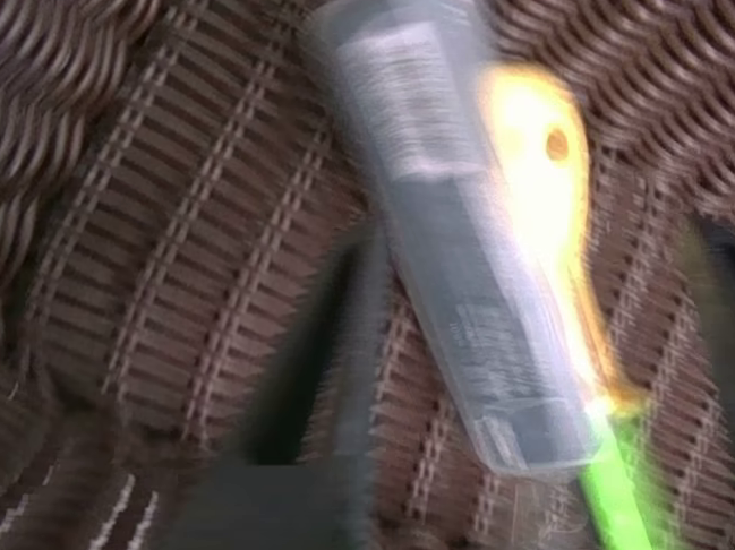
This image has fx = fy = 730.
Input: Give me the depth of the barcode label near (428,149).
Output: 0.172 m
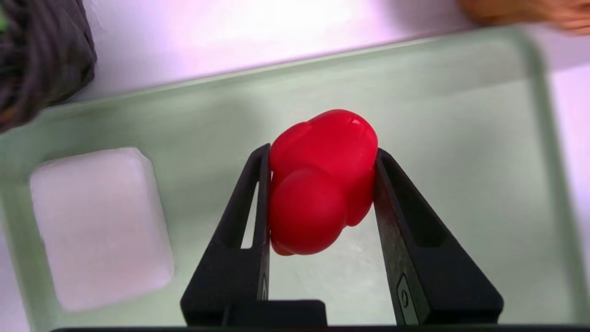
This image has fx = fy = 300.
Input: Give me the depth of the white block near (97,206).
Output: 0.164 m
